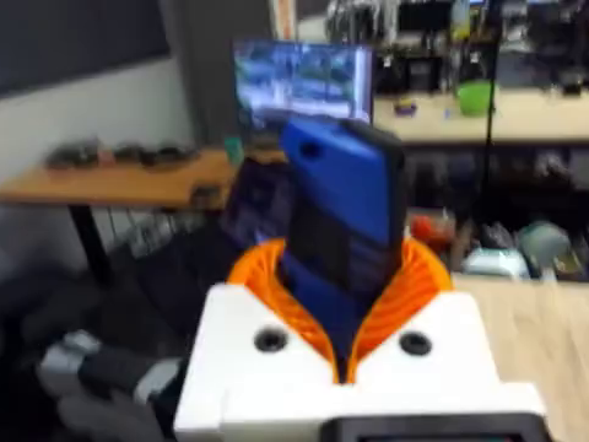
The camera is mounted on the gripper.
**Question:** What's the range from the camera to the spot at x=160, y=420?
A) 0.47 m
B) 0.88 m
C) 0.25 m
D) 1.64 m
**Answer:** A

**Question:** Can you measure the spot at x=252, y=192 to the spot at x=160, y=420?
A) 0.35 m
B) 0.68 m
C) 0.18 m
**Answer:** B

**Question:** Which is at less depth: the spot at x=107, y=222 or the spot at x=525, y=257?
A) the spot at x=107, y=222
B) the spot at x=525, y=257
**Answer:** B

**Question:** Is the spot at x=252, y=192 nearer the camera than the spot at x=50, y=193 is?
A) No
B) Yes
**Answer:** B

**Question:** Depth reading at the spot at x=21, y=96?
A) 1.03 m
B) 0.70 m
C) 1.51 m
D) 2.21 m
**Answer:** D

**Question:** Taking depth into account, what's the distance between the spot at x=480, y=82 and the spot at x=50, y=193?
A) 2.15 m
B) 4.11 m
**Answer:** A

